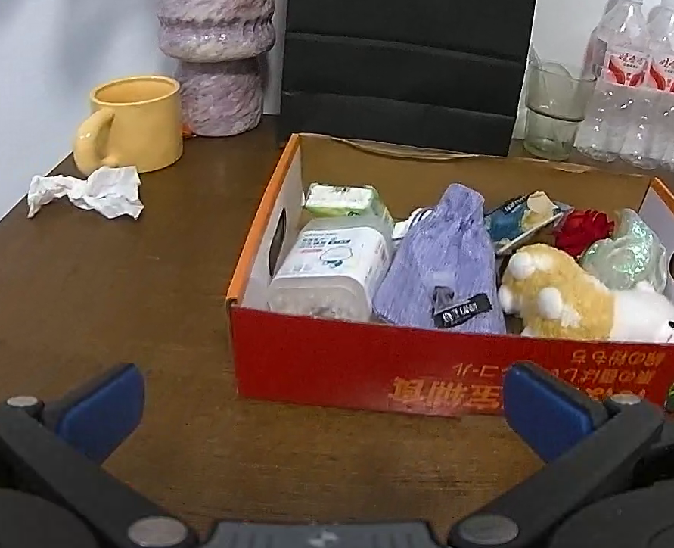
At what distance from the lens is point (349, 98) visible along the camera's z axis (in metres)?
0.58

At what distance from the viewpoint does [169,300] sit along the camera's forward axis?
15.43 inches

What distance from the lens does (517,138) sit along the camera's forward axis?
0.69 m

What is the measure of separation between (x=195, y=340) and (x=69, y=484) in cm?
29.9

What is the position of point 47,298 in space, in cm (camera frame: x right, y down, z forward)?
(-21.4, 2.1, 38.1)

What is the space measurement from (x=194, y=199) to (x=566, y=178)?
1.111 feet

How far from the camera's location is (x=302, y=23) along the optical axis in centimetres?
53.7

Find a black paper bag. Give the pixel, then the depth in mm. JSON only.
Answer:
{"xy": [411, 0], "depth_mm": 520}

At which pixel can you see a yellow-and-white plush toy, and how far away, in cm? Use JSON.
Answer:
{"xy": [585, 300], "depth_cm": 32.3}

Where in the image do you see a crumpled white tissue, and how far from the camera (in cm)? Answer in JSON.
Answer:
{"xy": [89, 191], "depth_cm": 48.3}

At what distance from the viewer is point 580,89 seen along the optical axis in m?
0.61

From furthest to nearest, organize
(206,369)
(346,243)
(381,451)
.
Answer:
1. (346,243)
2. (206,369)
3. (381,451)

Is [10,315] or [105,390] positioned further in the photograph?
[10,315]

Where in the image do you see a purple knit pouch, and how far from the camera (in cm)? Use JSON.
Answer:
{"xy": [442, 269], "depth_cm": 38.9}

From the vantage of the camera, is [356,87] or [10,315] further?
[356,87]

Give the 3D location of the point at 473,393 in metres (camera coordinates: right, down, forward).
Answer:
(0.075, 0.067, 0.303)

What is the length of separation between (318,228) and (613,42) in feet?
1.50

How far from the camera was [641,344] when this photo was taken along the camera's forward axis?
0.894ft

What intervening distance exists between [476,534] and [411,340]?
0.22 metres

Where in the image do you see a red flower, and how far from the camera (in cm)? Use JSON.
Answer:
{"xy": [581, 230], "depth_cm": 42.4}

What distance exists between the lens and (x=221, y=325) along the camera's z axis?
0.38 metres

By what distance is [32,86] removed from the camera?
72.1 cm

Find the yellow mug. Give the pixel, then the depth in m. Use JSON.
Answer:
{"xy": [135, 125], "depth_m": 0.514}
